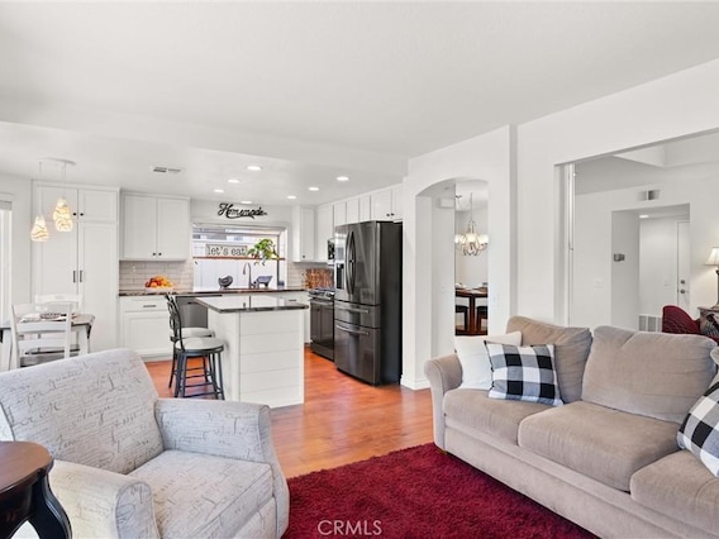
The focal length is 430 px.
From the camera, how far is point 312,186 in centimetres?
536

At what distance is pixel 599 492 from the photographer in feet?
6.64

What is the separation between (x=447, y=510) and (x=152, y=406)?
1.60m

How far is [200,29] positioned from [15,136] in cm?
228

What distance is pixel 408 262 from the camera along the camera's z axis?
4699 mm

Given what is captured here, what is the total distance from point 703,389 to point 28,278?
6346 millimetres

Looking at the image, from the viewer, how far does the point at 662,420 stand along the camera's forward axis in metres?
2.27

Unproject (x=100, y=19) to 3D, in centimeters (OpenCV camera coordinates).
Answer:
(-119, -115, 198)

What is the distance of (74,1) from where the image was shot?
1.85 metres

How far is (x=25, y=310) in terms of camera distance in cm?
411

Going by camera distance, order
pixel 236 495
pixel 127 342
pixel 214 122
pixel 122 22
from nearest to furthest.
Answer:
1. pixel 236 495
2. pixel 122 22
3. pixel 214 122
4. pixel 127 342

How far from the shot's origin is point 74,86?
274cm

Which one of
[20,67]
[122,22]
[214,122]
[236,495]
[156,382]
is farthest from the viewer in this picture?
[156,382]

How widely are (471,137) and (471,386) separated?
7.19 ft

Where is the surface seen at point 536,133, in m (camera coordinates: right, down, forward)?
(1.37, -1.06, 3.41)

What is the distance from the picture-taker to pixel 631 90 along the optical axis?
280 cm

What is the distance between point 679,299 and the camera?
24.4 ft

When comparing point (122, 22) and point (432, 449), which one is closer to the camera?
point (122, 22)

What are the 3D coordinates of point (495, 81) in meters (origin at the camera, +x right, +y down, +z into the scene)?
(0.84, -1.16, 2.71)

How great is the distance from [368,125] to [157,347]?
4185 millimetres

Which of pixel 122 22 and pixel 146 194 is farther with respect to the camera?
pixel 146 194

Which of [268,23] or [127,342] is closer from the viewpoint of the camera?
[268,23]

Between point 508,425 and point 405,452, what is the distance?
2.81ft
